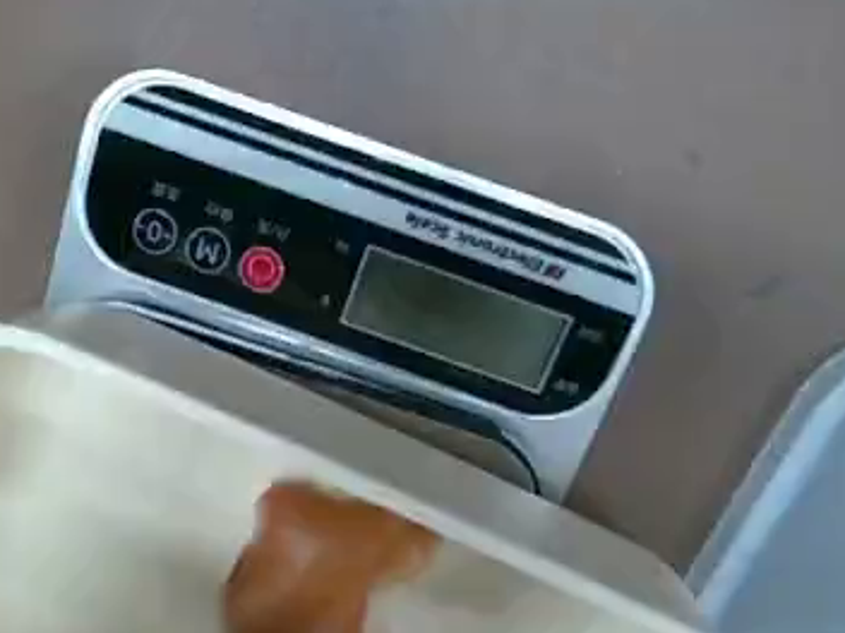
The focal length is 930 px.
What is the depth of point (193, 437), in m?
0.243
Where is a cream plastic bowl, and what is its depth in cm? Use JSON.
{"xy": [54, 483], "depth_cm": 25.1}
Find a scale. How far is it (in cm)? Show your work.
Location: (469, 310)
Opposite edges: (76, 167), (620, 377)
Span in pixels = sqrt((620 - 76)^2 + (377 - 167)^2) = 583 px
True span ≈ 14.7 cm
Distance = focal length * true span / span in pixels = 930 * 14.7 / 583 = 23.4 cm
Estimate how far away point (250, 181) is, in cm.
22.9
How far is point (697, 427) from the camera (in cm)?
25.4
